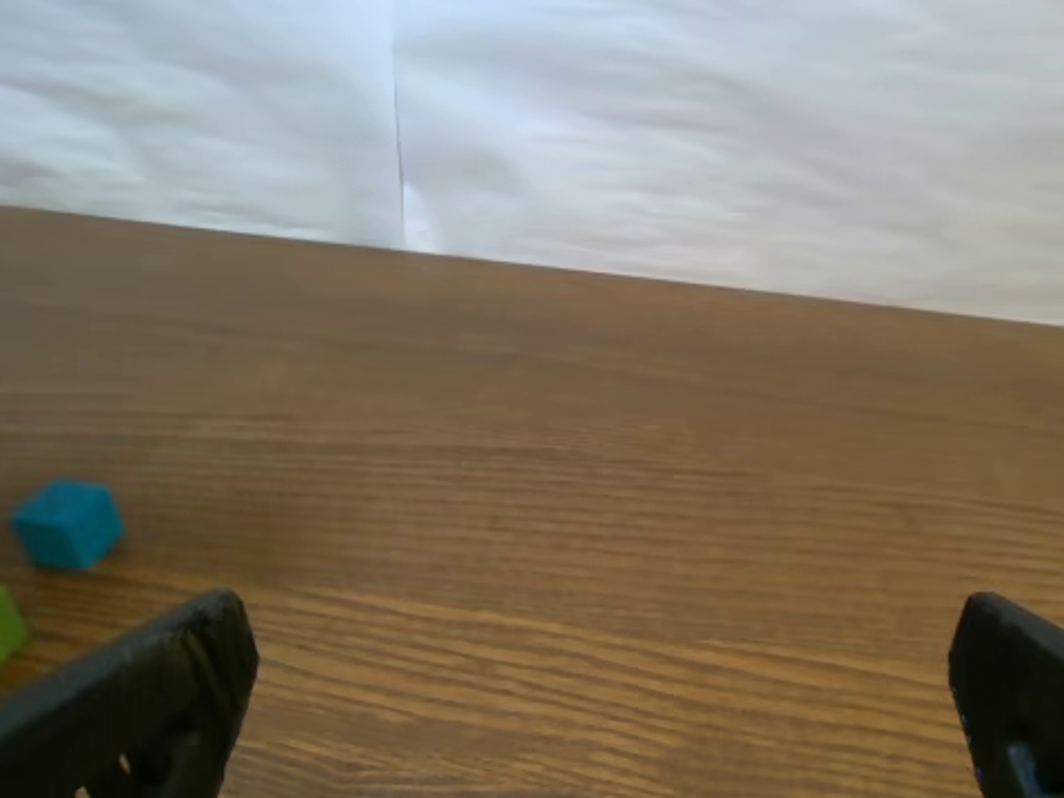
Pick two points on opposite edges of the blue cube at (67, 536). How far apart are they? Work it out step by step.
Real span ≈ 3.8 cm
Edges: (67, 482), (67, 568)
Span in pixels = 568 − 482 = 86 px
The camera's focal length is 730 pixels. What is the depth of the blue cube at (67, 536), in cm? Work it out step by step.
Distance from the camera = focal length × real span ÷ span in pixels = 730 × 3.8 ÷ 86 = 32.3 cm
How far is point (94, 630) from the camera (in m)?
0.289
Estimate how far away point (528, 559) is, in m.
0.344
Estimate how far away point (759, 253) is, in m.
0.618
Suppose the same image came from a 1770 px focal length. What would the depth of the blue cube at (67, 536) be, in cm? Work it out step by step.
Distance from the camera = focal length × real span ÷ span in pixels = 1770 × 3.8 ÷ 86 = 78.2 cm
